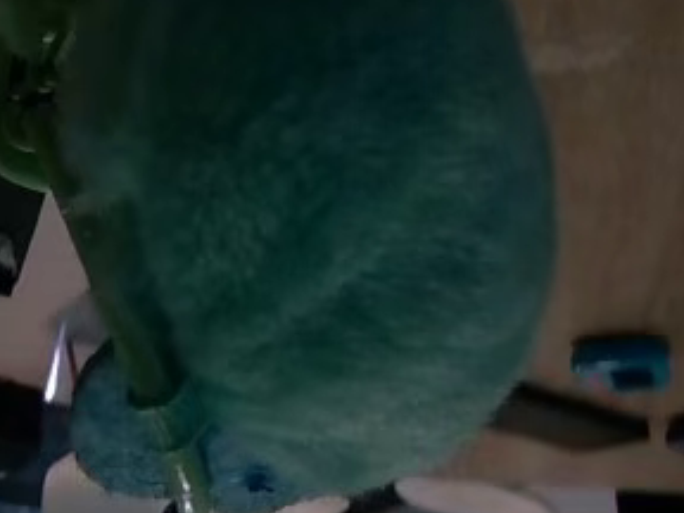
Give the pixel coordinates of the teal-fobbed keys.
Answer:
[300, 179]

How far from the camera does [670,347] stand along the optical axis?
0.678 m

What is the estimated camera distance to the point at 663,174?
1.513ft

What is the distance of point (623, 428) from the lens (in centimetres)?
87.6

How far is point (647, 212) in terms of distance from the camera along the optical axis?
19.52 inches

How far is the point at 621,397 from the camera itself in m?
0.792

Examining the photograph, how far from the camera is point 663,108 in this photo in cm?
41.3

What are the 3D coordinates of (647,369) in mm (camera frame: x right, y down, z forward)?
(199, 73, 673)

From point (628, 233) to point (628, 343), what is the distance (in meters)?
0.168

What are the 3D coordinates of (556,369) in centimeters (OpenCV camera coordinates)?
(15.4, 8.1, 73.6)

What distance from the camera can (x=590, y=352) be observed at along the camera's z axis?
2.240ft

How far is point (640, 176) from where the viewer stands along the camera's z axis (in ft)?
1.522
